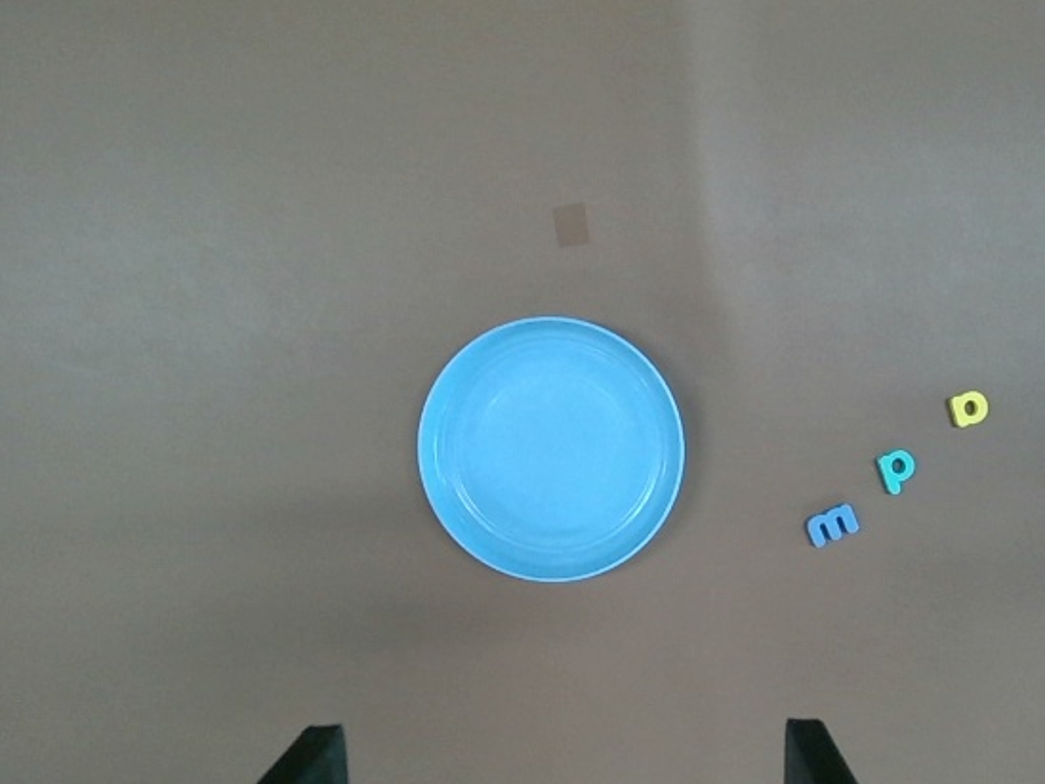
Width of the blue plate please.
7.7 in
